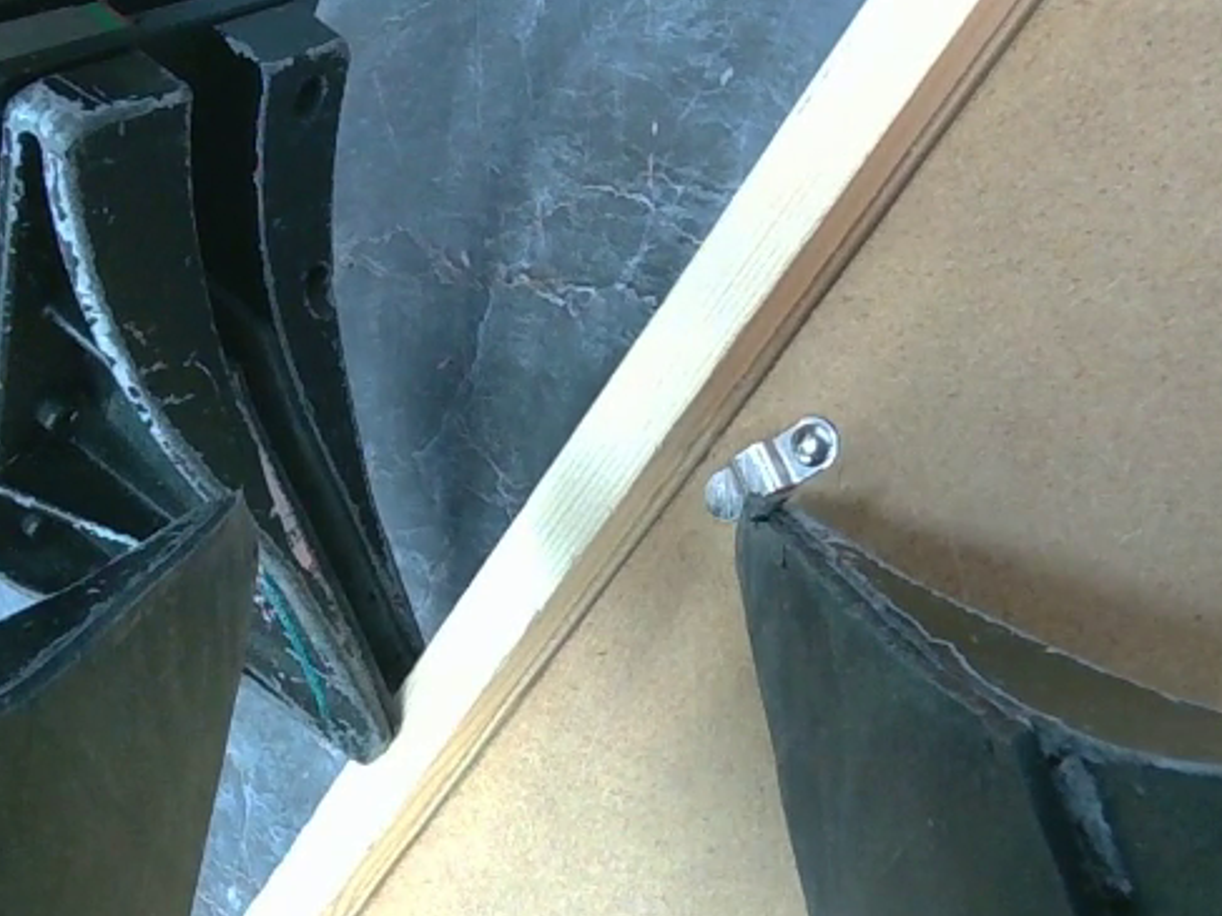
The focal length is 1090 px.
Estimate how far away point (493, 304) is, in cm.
21.5
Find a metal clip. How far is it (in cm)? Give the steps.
Position in the image: (766, 470)
Edges: (706, 503), (837, 435)
Span in pixels = sqrt((837 - 706)^2 + (503 - 435)^2) = 148 px
True span: about 2.2 cm
Depth = focal length * true span / span in pixels = 1090 * 2.2 / 148 = 16.2 cm
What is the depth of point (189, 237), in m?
0.152
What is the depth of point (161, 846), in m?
0.108
